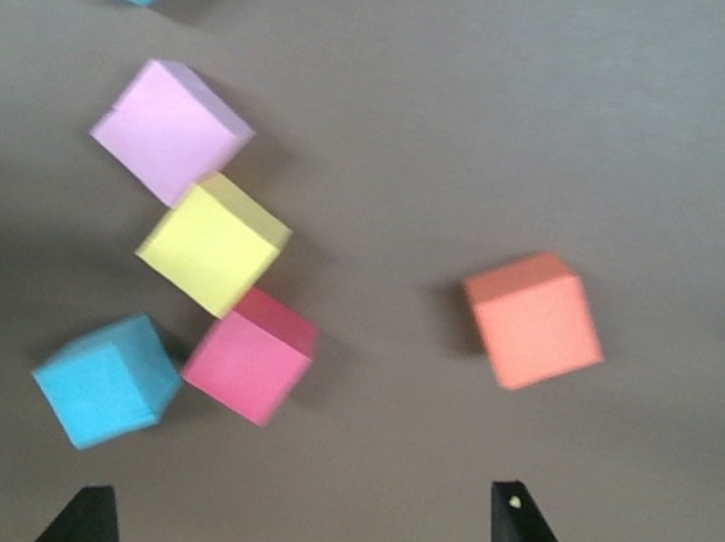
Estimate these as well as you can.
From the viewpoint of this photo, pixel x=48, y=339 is 46 cm away.
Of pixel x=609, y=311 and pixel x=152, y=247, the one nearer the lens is pixel x=152, y=247.
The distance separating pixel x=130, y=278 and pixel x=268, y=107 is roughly 16 cm.
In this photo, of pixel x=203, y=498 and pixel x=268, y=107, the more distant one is pixel x=203, y=498.
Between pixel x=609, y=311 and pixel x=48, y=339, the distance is 40 cm.
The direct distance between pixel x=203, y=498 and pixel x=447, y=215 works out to 29 cm.
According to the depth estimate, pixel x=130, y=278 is 45 cm from the camera.
